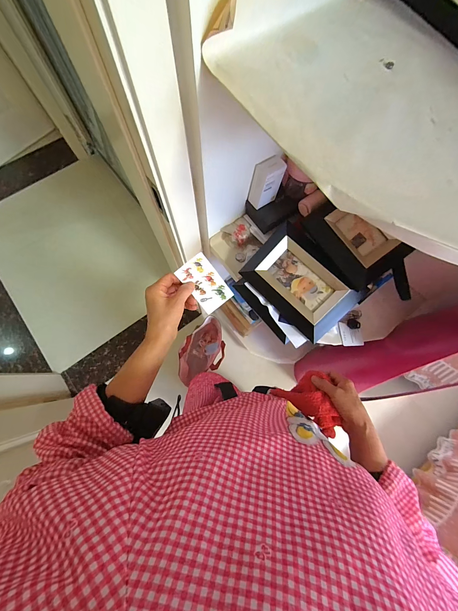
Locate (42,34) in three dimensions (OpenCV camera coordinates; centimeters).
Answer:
(-99.1, -143.5, 132.6)

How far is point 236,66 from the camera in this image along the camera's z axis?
0.957ft

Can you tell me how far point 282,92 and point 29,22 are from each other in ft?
6.08

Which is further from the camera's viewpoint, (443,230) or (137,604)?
(443,230)

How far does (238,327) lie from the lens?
4.038ft

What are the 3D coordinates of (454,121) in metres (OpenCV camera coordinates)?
(0.259, -0.211, 0.287)

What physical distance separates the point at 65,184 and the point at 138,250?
0.64 meters

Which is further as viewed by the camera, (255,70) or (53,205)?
(53,205)

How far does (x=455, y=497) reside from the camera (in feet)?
3.37

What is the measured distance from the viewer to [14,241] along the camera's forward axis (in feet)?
5.12

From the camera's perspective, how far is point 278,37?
0.996ft

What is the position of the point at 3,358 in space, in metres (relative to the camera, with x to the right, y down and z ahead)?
(-1.248, 0.296, 1.381)

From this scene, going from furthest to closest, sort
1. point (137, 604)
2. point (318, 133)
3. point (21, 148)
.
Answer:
point (21, 148) → point (318, 133) → point (137, 604)

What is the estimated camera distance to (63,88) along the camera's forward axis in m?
1.50

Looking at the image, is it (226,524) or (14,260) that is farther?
(14,260)

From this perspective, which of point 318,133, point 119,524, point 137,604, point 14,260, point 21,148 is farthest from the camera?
point 21,148

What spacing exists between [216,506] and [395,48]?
53.3 cm

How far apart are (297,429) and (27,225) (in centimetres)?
198.6

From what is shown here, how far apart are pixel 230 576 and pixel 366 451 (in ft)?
1.16

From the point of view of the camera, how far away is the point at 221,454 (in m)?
0.22

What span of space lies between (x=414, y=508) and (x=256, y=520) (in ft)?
1.02

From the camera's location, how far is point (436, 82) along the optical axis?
0.988 ft

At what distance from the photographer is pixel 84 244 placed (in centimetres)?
171.3
